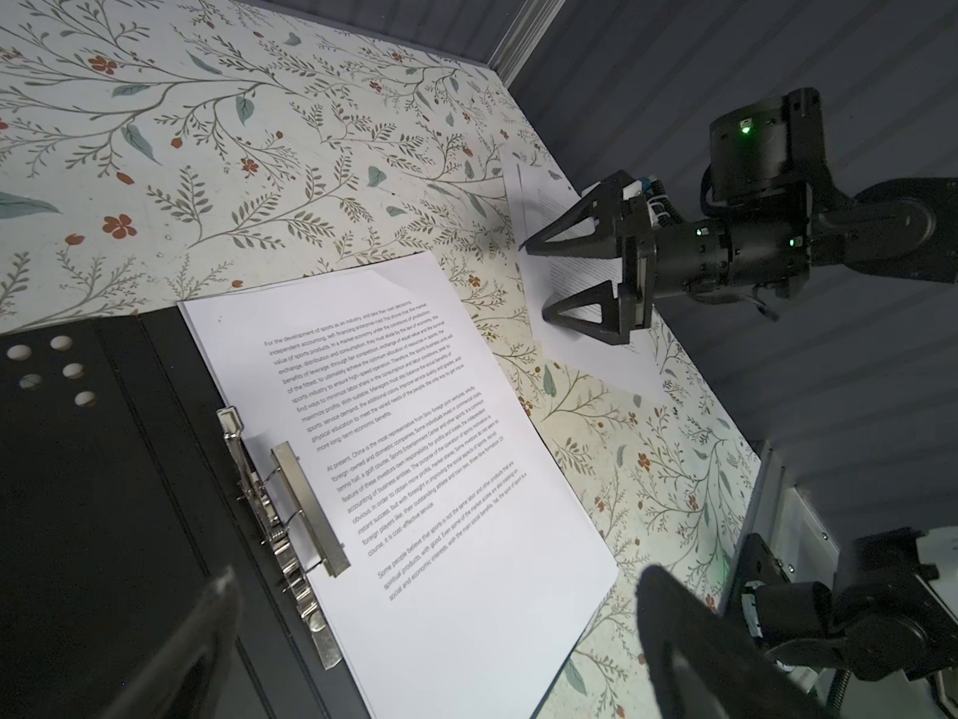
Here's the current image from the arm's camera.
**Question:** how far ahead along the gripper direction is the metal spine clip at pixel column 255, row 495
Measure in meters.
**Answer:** 0.096m forward.

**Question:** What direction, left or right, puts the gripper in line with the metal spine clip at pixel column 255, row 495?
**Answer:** I'm going with left.

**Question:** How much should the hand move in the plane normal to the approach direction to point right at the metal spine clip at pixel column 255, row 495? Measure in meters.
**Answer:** Shift 0.092m left and 0.064m down.

